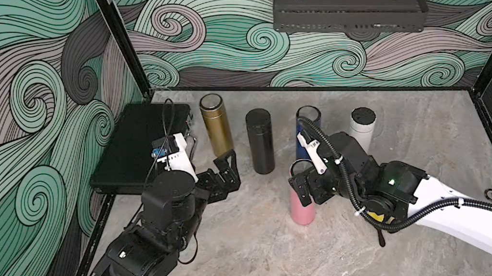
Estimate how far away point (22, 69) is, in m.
0.723
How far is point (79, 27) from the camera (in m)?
0.910
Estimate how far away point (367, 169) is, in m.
0.566
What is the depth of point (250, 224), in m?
0.921
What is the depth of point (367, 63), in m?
1.211
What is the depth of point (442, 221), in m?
0.491
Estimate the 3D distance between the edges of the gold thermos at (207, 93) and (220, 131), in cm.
10.9
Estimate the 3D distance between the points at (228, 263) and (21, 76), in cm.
61.1
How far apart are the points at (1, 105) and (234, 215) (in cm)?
55.8
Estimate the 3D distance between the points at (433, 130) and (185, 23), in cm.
85.4
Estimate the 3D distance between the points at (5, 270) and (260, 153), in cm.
58.0
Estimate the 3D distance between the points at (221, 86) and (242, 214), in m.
0.508
